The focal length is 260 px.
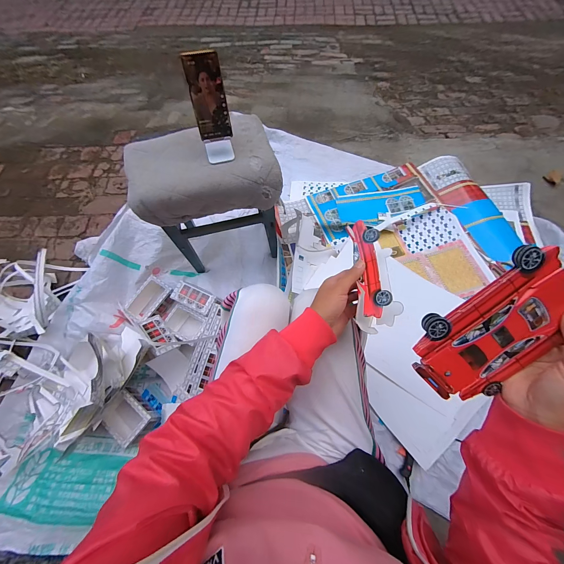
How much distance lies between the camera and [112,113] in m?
1.385

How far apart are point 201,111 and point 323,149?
78.4 centimetres

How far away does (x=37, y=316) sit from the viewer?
2.815ft

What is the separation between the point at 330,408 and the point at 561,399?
0.915 feet

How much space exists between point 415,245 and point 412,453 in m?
0.675

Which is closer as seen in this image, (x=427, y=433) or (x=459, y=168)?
(x=427, y=433)

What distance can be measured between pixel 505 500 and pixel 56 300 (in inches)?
47.21

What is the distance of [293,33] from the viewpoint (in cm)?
200.8

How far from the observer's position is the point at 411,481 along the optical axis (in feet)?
2.221

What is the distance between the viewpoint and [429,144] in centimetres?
122.2

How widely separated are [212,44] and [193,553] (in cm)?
263.7

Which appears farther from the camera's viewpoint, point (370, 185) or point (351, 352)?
point (370, 185)

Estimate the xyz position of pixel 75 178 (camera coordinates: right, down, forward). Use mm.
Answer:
(-956, -482, 1215)

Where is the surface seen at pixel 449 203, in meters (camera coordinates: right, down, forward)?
(0.656, -0.306, 1.026)

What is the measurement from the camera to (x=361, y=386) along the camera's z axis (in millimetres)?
452

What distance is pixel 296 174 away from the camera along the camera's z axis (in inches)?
46.30

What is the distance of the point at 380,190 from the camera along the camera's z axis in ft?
3.580

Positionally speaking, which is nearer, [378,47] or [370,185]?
[370,185]

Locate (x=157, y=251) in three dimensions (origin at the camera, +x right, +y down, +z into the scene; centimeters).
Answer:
(-47.3, -11.6, 99.4)

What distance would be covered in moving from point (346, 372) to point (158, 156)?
0.661m

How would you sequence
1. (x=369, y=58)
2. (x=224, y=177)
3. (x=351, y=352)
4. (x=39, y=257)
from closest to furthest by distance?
(x=351, y=352) → (x=224, y=177) → (x=39, y=257) → (x=369, y=58)

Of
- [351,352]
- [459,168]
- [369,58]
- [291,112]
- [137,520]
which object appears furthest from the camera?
[369,58]

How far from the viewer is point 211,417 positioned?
0.309 meters
